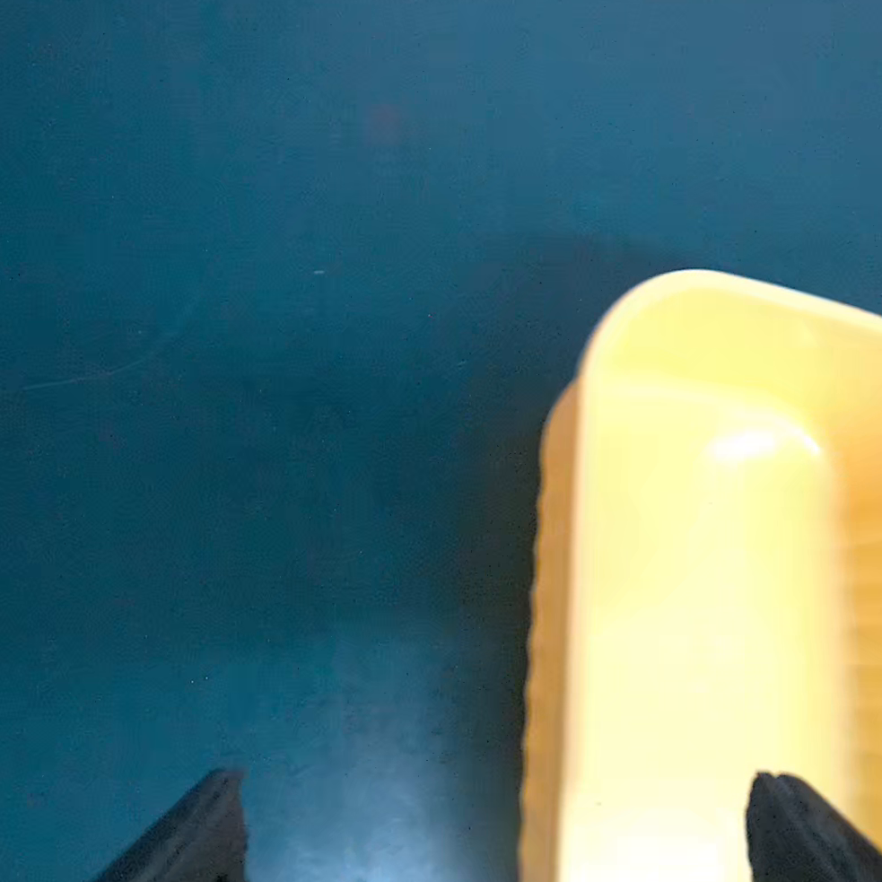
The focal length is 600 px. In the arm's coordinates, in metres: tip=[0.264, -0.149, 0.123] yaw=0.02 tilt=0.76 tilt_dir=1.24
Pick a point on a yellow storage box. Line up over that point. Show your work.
Yellow storage box: pixel (775, 598)
Where the gripper would land: (404, 717)
Offset right in the image ≈ 0.152 m
Offset up in the image ≈ 0.037 m
Image right, in the arm's axes = (cos(yaw), sin(yaw)) = (cos(0.02), sin(0.02)) = (1.000, 0.020)
Image up, in the arm's axes = (-sin(yaw), cos(yaw)) = (-0.020, 1.000)
Move = offset right × image right + offset up × image up = 0.152 × (1.000, 0.020) + 0.037 × (-0.020, 1.000) = (0.151, 0.040) m
New position = tip + move = (0.264, -0.149) + (0.151, 0.040) = (0.415, -0.109) m
Length of the move = √(0.151² + 0.040²) = 0.156 m
Lined up before moving (within 0.02 m)? 0.156 ≥ 0.02, so no
